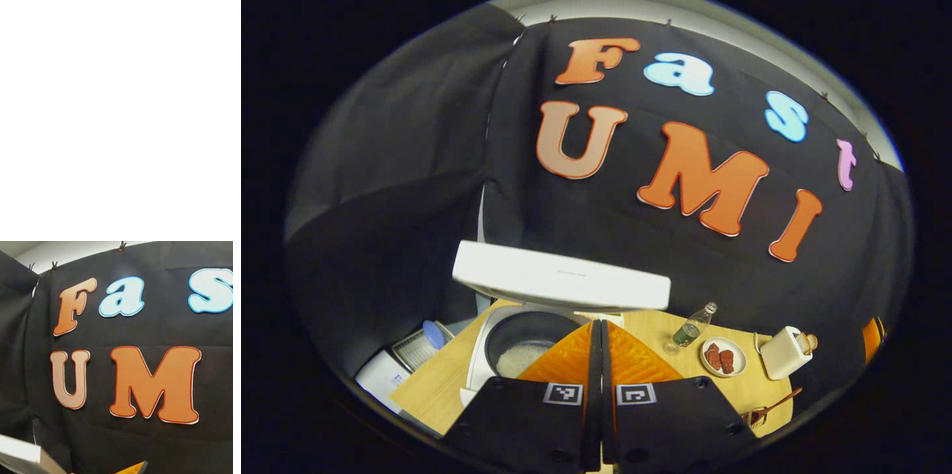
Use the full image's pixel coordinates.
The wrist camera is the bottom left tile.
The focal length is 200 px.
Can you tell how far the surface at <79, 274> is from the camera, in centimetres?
~102.5 centimetres
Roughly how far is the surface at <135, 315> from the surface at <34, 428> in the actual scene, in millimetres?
~755 millimetres
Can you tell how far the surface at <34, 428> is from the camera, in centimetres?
~87.2 centimetres
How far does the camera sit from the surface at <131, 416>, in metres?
~0.738 metres
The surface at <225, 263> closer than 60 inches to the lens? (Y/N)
Y
